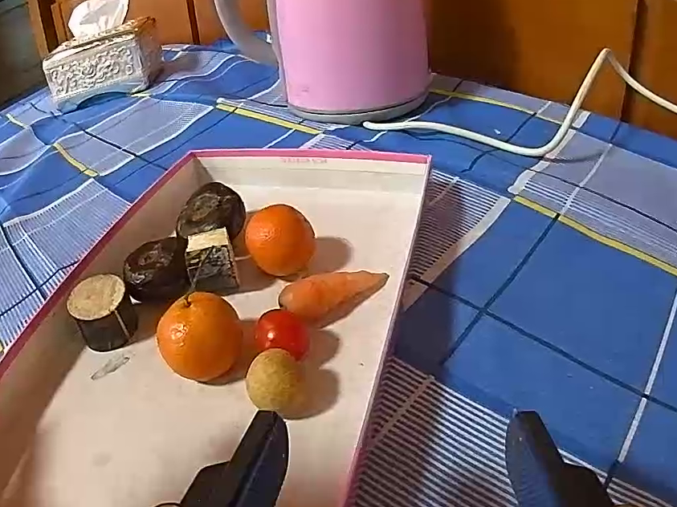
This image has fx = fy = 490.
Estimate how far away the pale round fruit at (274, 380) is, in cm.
19.8
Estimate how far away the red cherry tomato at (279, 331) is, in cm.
22.3
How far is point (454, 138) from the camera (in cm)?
39.3
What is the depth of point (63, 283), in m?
0.226
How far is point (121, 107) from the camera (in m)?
0.545
